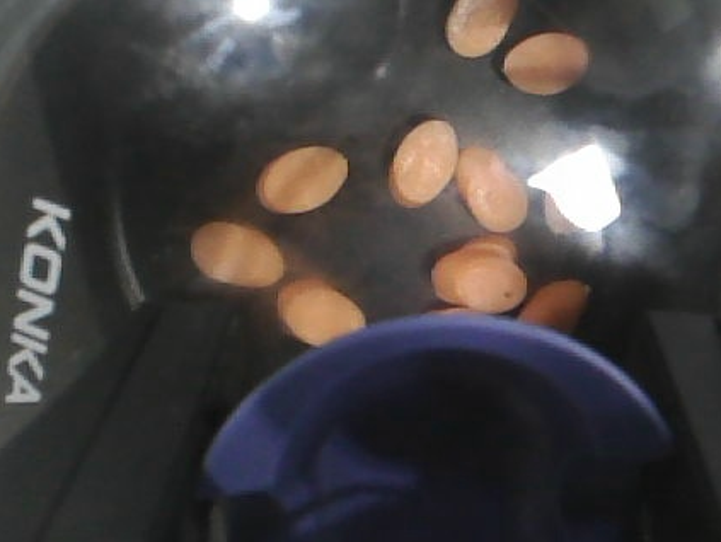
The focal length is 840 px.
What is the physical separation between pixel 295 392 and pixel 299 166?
0.145m

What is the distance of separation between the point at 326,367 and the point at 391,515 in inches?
0.81

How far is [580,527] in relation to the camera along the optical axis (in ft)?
0.326

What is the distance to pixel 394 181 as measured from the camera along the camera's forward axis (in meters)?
0.237

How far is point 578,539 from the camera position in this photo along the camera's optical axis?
3.92 inches

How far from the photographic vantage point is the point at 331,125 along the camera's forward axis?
0.232m

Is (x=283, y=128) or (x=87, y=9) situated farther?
(x=283, y=128)

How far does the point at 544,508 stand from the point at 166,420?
4.4 cm

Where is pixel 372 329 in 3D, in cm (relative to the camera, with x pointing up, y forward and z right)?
(-0.6, 9.2, 0.1)

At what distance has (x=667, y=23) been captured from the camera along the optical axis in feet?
0.614

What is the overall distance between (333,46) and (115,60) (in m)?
0.057

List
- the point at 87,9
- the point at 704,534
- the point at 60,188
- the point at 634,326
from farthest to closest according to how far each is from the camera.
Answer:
the point at 60,188 → the point at 87,9 → the point at 634,326 → the point at 704,534

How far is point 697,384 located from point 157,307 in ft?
0.219

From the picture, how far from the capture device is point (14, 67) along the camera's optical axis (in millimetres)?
154

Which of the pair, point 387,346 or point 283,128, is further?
point 283,128

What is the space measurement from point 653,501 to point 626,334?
0.525 feet

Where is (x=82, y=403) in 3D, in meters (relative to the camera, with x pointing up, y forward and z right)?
(-0.013, 0.093, -0.029)

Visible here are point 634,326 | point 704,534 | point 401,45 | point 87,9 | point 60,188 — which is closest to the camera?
point 704,534

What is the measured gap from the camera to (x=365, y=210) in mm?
240

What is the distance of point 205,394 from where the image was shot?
0.097 meters

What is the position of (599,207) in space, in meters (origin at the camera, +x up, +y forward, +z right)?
(0.018, 0.240, 0.070)

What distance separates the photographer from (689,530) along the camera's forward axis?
88 millimetres

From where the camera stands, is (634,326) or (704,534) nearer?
(704,534)
